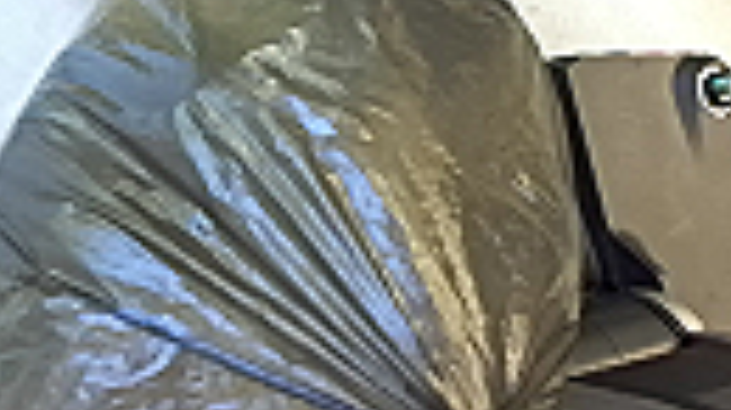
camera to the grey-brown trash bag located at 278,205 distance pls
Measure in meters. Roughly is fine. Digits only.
0.14

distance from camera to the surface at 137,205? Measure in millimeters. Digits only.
144

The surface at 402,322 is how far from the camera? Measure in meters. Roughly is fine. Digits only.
0.13

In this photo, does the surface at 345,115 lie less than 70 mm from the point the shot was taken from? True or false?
false

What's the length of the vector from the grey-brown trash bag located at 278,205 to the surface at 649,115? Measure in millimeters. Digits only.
526

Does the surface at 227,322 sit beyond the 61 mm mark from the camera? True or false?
true

